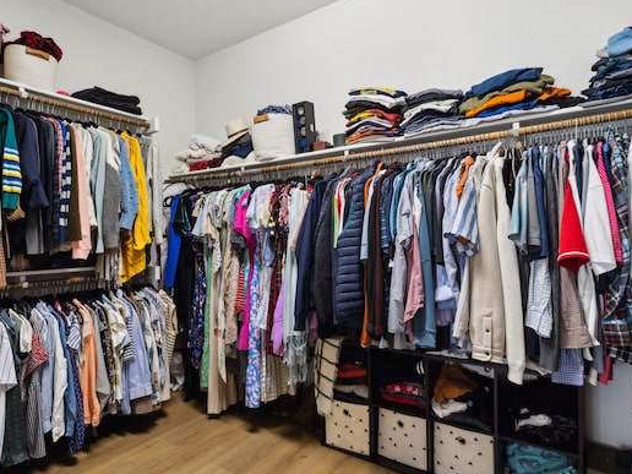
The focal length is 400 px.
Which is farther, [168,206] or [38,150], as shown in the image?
[168,206]

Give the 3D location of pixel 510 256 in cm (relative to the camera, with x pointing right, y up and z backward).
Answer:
(76, -8, -158)

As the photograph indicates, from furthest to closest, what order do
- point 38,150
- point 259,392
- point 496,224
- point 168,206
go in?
point 168,206
point 259,392
point 38,150
point 496,224

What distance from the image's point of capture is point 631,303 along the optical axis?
1.42 meters

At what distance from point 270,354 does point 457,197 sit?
1416 millimetres

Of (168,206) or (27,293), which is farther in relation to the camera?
(168,206)

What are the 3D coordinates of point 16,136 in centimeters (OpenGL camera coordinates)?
(-148, 50, -193)

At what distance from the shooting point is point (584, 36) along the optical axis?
6.47ft

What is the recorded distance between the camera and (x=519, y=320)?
1.56m

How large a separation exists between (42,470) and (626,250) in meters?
2.85

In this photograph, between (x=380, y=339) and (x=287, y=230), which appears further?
(x=287, y=230)

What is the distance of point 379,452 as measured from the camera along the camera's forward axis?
7.05 ft

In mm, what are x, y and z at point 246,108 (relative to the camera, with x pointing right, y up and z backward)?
(-580, 1075, -3324)

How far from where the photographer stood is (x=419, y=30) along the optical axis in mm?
2452

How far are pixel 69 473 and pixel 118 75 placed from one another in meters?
2.71

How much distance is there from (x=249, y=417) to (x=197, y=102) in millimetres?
2744

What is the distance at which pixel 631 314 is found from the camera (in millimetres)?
1416

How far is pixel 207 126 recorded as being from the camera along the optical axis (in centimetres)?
362

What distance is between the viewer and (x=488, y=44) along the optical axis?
7.30 ft

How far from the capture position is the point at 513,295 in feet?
5.13

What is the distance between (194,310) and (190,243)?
18.5 inches

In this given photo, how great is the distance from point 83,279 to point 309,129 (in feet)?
5.58

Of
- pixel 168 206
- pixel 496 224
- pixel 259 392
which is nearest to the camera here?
pixel 496 224
